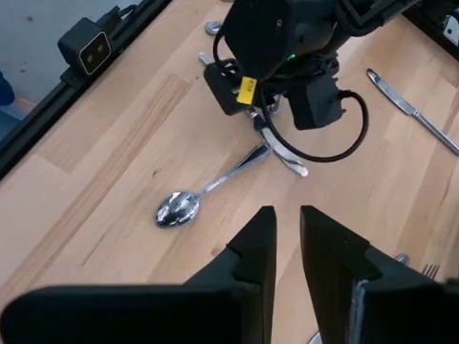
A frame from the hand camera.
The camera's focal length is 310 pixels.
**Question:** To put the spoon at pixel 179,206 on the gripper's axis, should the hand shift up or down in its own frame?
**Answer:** down

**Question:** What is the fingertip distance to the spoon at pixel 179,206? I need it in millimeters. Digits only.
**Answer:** 275

